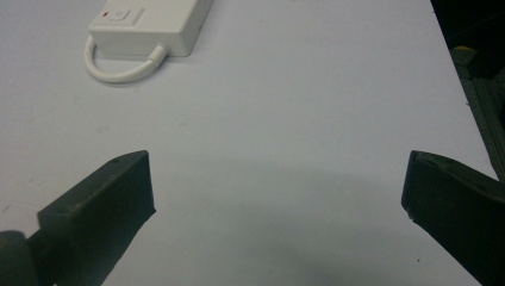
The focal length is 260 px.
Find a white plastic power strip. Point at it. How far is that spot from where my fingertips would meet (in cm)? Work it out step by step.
Where the fingertips would meet: at (272, 157), depth ≈ 11.2 cm
White plastic power strip: at (149, 28), depth ≈ 21.6 cm
Ahead = object depth - fingertip depth = 21.6 - 11.2 = 10.4 cm
Right of the fingertips ≈ -9.5 cm
Down from the fingertips ≈ -10.3 cm
Straight-line distance = sqrt(ahead^2 + right^2 + down^2) = sqrt(10.4^2 + (-9.5)^2 + (-10.3)^2) = 17.4 cm
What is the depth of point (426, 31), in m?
0.235
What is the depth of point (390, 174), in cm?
15.5
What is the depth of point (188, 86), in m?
0.208
